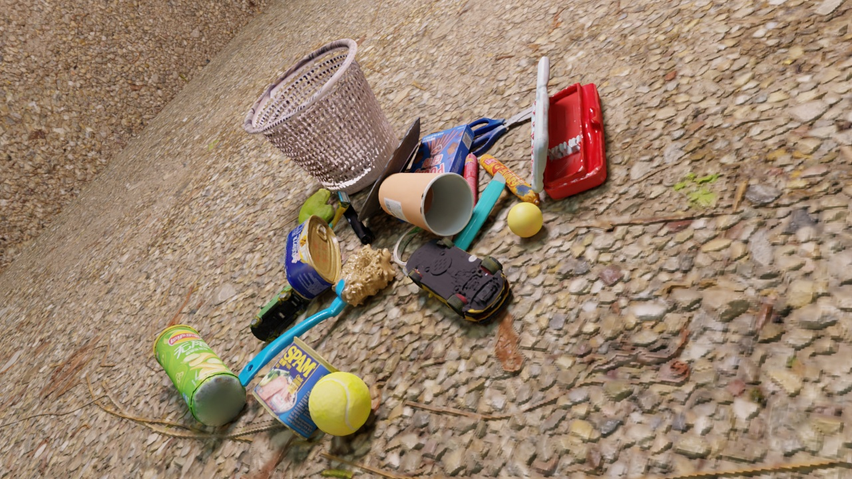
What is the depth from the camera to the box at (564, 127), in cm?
75.5
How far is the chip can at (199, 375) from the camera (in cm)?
85.0
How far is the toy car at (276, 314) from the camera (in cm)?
86.7
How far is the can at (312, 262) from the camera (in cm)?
89.1
